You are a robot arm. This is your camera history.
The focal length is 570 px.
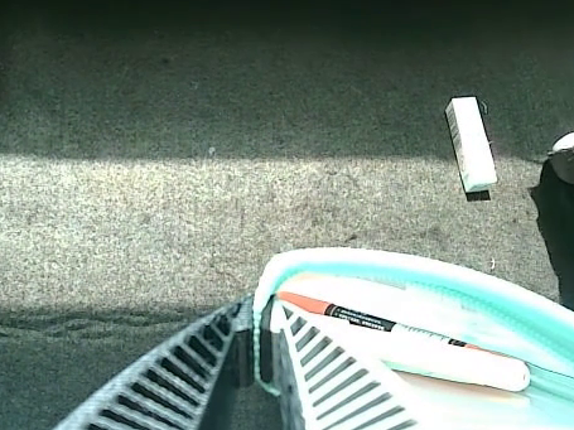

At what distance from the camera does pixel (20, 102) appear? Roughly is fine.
36 cm or so.

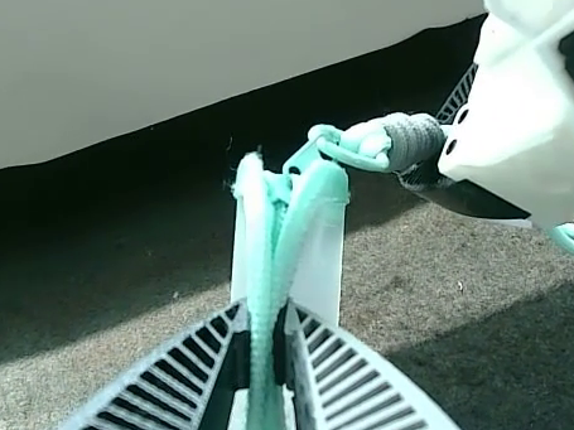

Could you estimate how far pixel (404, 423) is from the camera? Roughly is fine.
The depth is 9 cm.

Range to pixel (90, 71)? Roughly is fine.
Roughly 40 cm from the viewpoint.

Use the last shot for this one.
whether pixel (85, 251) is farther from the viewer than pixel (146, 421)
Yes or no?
Yes.

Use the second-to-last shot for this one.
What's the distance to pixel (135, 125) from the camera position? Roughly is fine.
Pixel (135, 125) sits about 35 cm away.

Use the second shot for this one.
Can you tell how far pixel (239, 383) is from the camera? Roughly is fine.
The depth is 12 cm.

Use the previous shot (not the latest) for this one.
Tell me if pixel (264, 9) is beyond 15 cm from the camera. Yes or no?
Yes.

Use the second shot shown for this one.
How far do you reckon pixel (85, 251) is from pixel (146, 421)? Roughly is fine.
About 44 cm apart.

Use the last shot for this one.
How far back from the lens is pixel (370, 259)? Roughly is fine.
43 cm from the camera.

